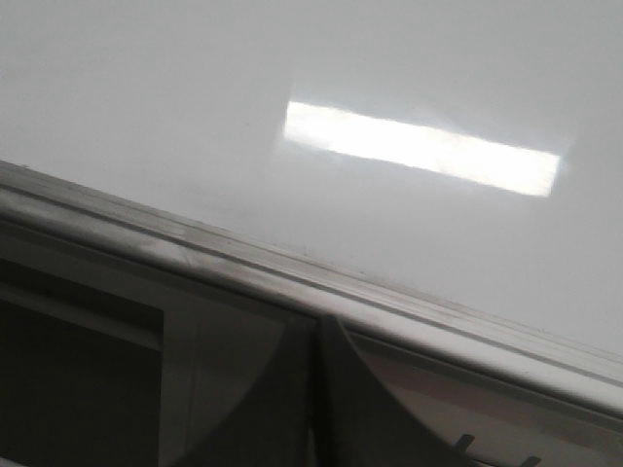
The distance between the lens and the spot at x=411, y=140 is 20.5 centimeters.
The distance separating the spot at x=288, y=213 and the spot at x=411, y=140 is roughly 6.2 centimeters.
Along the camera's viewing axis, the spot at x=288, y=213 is 19.5 centimeters out.
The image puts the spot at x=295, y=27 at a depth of 21.5 centimeters.
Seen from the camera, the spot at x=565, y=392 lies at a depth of 17.4 centimeters.
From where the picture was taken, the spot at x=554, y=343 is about 18.3 centimeters away.
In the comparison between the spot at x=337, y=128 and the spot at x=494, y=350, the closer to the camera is the spot at x=494, y=350.
